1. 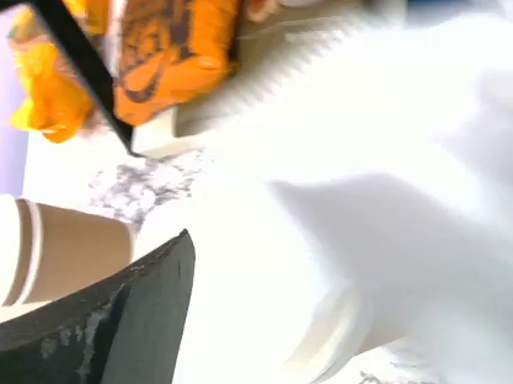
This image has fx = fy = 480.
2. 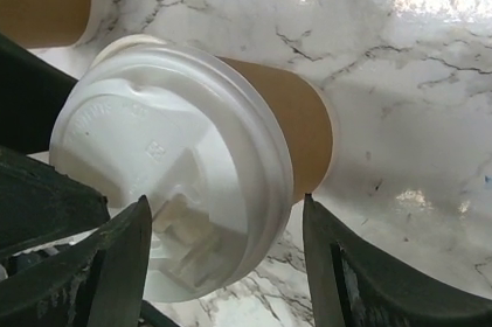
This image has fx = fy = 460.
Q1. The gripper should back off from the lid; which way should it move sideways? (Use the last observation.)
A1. right

